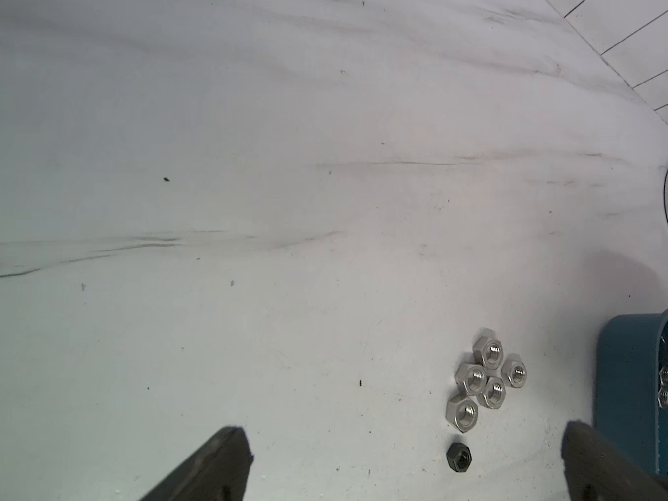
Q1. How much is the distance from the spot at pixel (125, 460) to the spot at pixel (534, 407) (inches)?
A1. It's about 12.6 in.

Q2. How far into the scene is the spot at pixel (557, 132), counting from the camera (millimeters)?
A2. Close to 337 mm.

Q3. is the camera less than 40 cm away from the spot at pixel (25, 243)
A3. Yes

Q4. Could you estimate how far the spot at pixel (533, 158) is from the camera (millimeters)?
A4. Maybe 322 mm.

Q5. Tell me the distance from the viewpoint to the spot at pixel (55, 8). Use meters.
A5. About 0.213 m from the camera.

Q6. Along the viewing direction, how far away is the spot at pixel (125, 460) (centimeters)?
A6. 20.3 cm, roughly.

